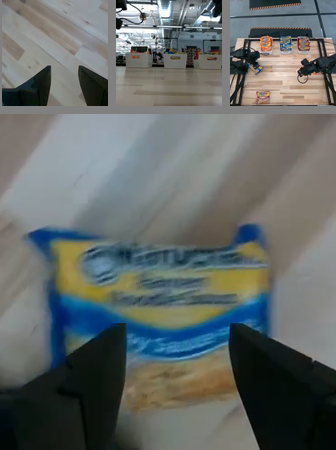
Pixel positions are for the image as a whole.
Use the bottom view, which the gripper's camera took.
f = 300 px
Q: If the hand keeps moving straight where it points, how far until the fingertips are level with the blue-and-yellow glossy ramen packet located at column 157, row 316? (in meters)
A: 0.050
